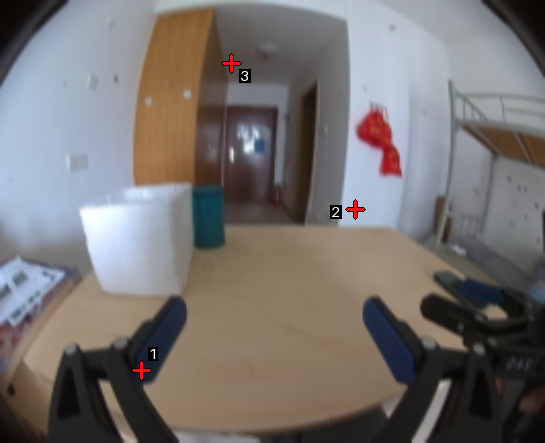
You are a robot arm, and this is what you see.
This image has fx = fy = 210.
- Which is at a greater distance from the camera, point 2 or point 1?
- Point 2.
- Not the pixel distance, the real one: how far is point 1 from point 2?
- 1.93 m.
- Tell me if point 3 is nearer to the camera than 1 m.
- No.
